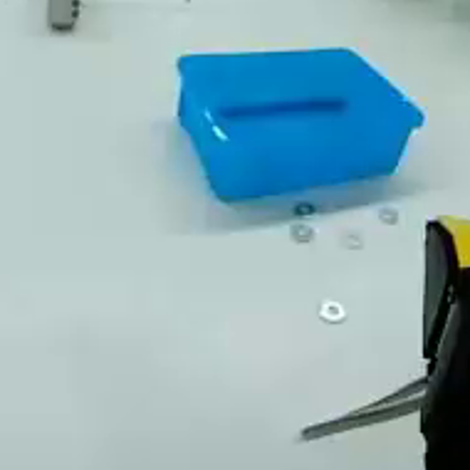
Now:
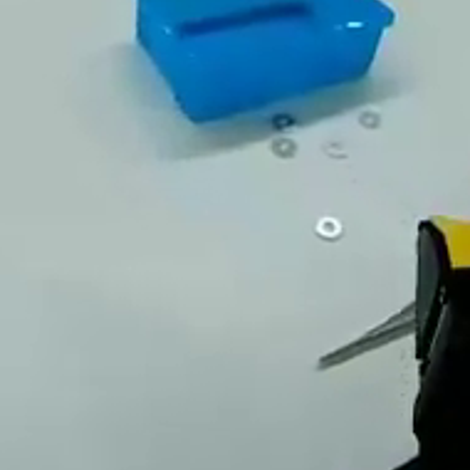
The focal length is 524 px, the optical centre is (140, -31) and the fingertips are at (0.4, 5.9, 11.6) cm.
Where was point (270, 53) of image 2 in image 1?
[302, 143]
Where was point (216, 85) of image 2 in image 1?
[247, 168]
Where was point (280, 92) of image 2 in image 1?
[309, 181]
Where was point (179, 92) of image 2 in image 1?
[211, 172]
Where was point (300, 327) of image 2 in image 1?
[295, 400]
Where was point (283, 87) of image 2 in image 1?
[311, 177]
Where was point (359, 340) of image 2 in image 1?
[347, 417]
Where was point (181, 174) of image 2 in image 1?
[203, 248]
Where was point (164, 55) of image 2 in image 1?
[200, 136]
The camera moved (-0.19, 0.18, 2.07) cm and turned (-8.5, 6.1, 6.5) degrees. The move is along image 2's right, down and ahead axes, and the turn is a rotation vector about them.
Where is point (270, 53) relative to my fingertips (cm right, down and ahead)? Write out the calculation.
In image 1: (302, 143)
Lens distortion: too large to triangulate
Depth ≈ 31.5 cm
Right of the camera ≈ 8.1 cm
Down from the camera ≈ 5.2 cm
Offset = (right, down, depth) - fingertips = (8.1, 5.2, 31.5) - (0.4, 5.9, 11.6) = (7.7, -0.7, 19.9) cm
If I closed now, would that point be between the fingertips? no
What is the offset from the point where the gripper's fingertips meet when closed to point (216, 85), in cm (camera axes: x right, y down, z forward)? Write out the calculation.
In image 1: (247, 168)
Lens distortion: too large to triangulate
Depth ≈ 31.3 cm
Right of the camera ≈ 4.7 cm
Down from the camera ≈ 7.1 cm
Offset = (right, down, depth) - fingertips = (4.7, 7.1, 31.3) - (0.4, 5.9, 11.6) = (4.3, 1.2, 19.7) cm
If I closed now, would that point be between the fingertips? no
